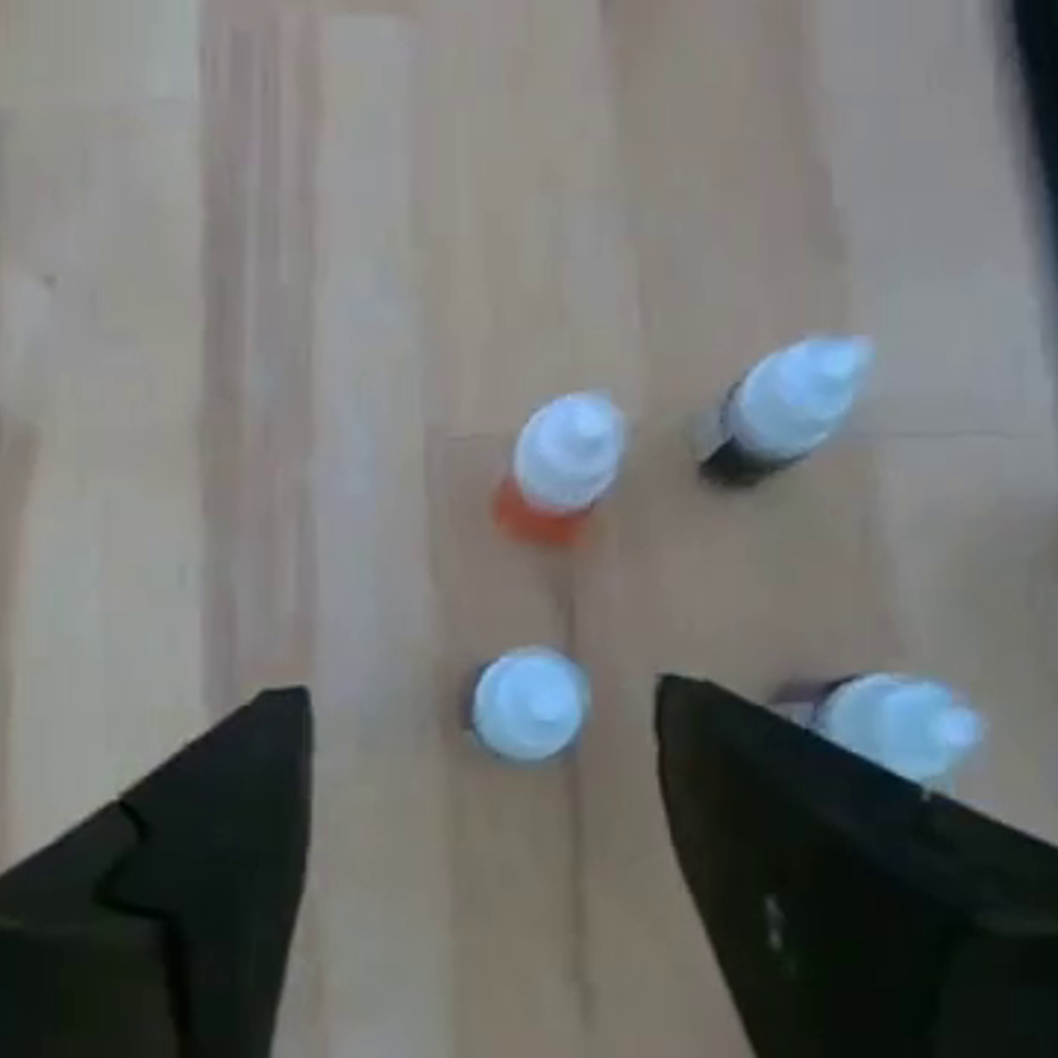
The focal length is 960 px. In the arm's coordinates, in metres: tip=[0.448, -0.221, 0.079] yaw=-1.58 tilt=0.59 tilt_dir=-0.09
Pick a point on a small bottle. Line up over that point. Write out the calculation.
Small bottle: at (568, 454)
Where the gripper would land: (419, 734)
Gap right in the picture ≈ 0.021 m
Gap up in the picture ≈ 0.043 m
Picture right, in the arm's axes = (cos(yaw), sin(yaw)) = (cos(-1.58), sin(-1.58)) = (-0.009, -1.000)
Picture up, in the arm's axes = (-sin(yaw), cos(yaw)) = (1.000, -0.009)
Move = gap right × picture right + gap up × picture up = 0.021 × (-0.009, -1.000) + 0.043 × (1.000, -0.009) = (0.043, -0.021) m
Target = tip + move = (0.448, -0.221) + (0.043, -0.021) = (0.491, -0.242) m
Distance to move = √(0.043² + (-0.021)²) = 0.048 m
Lined up before moving (within 0.02 m)? 0.048 ≥ 0.02, so no
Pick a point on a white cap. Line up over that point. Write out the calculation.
White cap: at (536, 689)
Where the gripper would land: (419, 734)
Gap right in the picture ≈ 0.015 m
Gap up in the picture ≈ 0.005 m
Picture right, in the arm's axes = (cos(yaw), sin(yaw)) = (cos(-1.58), sin(-1.58)) = (-0.009, -1.000)
Picture up, in the arm's axes = (-sin(yaw), cos(yaw)) = (1.000, -0.009)
Move = gap right × picture right + gap up × picture up = 0.015 × (-0.009, -1.000) + 0.005 × (1.000, -0.009) = (0.005, -0.015) m
Target = tip + move = (0.448, -0.221) + (0.005, -0.015) = (0.453, -0.236) m
Distance to move = √(0.005² + (-0.015)²) = 0.016 m
Lined up before moving (within 0.02 m)? 0.016 < 0.02, so yes
